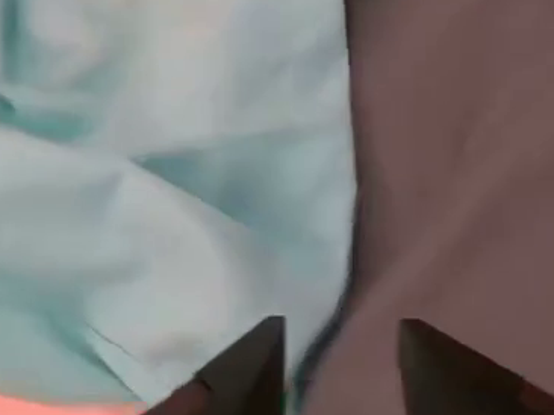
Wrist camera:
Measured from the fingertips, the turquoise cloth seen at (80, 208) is 17.0 cm away.
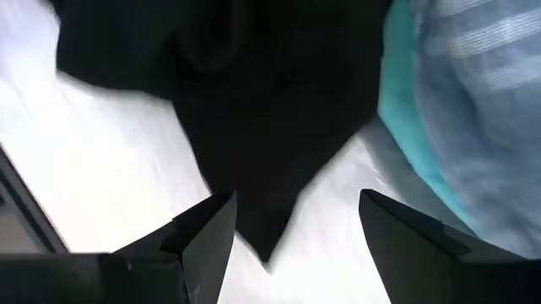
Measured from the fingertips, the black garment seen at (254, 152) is 10.5 cm away.
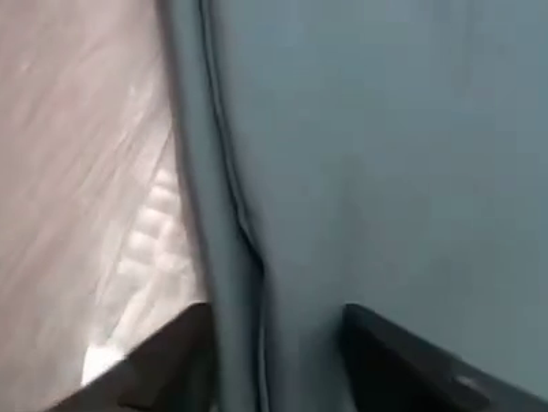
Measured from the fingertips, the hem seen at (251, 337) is 1.2 cm away.
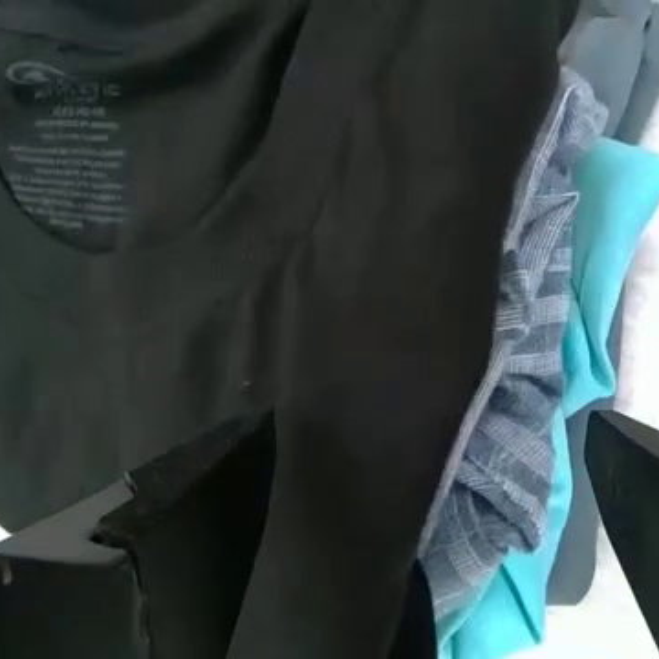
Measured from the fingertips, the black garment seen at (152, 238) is 8.7 cm away.
